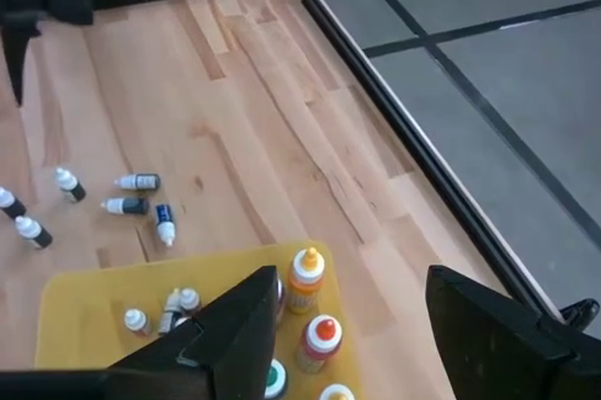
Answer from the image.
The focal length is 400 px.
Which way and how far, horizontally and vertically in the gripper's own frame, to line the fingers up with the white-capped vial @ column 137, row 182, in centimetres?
Left by 22.4 cm, down by 6.7 cm.
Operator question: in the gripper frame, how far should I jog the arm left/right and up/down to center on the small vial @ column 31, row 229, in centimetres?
Left by 30.2 cm, down by 9.4 cm.
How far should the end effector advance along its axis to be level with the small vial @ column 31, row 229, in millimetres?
~272 mm.
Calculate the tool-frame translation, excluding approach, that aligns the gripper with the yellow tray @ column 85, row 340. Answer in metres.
Left by 0.240 m, down by 0.189 m.
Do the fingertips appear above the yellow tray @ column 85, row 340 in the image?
Yes.
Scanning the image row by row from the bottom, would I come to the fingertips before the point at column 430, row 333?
No.
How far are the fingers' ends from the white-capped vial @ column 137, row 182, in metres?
~0.419 m.
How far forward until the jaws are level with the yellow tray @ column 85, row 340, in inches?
~8.8 in.
